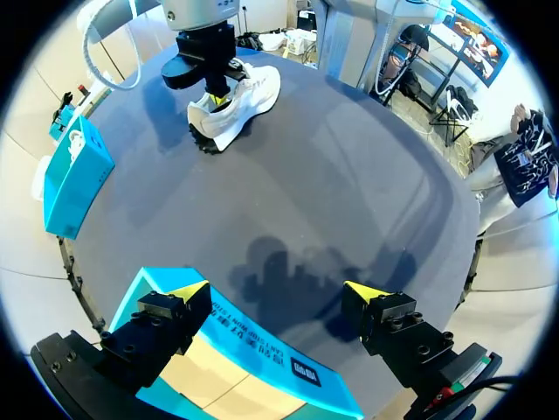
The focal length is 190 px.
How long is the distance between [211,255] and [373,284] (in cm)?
30.7

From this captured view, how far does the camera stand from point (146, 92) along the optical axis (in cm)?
46.2

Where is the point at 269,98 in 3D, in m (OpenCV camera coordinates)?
(-0.019, -0.276, 0.379)

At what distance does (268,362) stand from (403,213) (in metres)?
0.377

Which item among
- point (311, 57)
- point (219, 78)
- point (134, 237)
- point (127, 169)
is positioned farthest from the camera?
point (311, 57)

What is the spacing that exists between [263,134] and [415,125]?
1931mm

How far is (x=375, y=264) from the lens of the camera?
1.013ft

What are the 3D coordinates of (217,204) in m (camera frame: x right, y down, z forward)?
(-0.116, -0.019, 0.341)

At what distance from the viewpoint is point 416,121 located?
139.0 cm

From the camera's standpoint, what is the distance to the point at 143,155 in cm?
37.8

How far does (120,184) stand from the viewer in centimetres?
35.8

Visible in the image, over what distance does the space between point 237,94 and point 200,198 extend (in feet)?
0.720

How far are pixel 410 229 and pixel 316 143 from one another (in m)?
0.281

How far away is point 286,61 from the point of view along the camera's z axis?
47.0cm

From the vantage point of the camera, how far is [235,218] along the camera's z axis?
33.3 centimetres

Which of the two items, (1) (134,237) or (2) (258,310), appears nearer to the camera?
(2) (258,310)

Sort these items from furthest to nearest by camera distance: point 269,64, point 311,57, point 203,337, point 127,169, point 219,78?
point 311,57, point 269,64, point 127,169, point 219,78, point 203,337

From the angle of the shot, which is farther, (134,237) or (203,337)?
(134,237)

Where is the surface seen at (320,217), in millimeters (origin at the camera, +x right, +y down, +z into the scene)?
(79, 6, 333)

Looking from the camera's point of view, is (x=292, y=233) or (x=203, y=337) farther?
(x=292, y=233)

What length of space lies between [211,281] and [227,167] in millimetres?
224

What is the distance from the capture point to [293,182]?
35.1 cm

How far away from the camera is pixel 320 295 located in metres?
0.297
